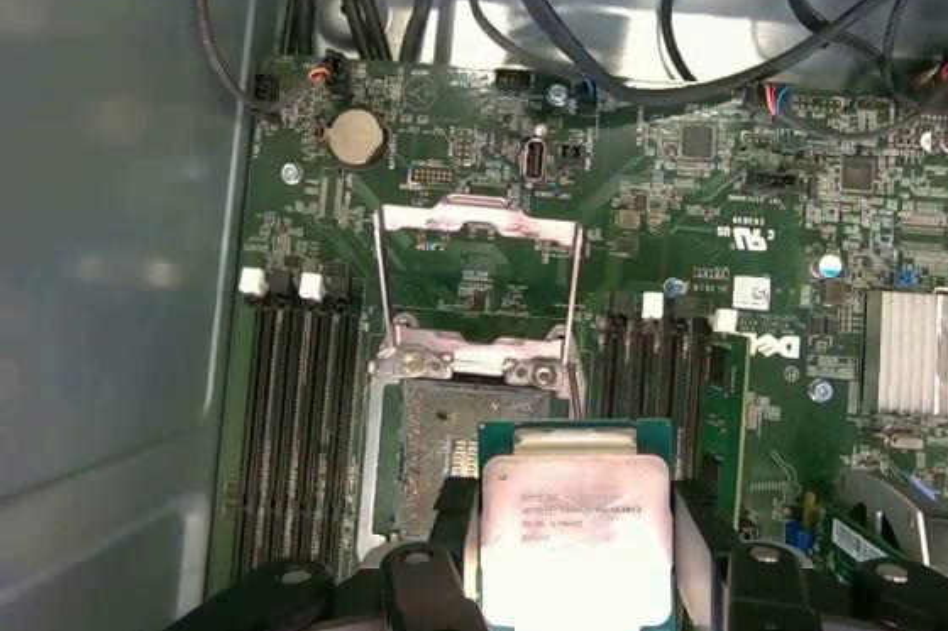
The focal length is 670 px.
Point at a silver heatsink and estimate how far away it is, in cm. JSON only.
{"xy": [935, 345], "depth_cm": 22.5}
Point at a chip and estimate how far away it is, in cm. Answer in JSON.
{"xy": [859, 170], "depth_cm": 24.1}
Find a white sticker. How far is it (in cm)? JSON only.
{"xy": [750, 288], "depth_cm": 23.9}
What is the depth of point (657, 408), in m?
0.232
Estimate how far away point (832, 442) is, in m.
0.234
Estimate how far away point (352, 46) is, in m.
0.263
